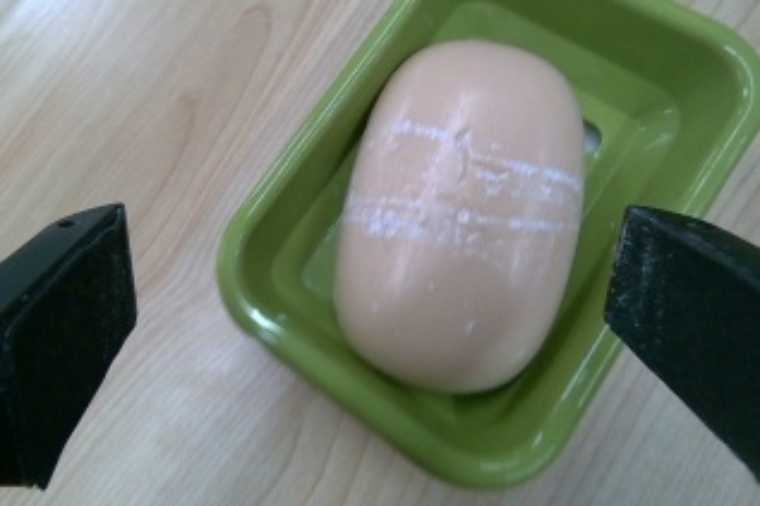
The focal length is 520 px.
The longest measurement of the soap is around 3.5 in.
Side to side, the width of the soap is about 2.2 in.
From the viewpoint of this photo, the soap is 4.8 in away.
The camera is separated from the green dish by 4.8 in.
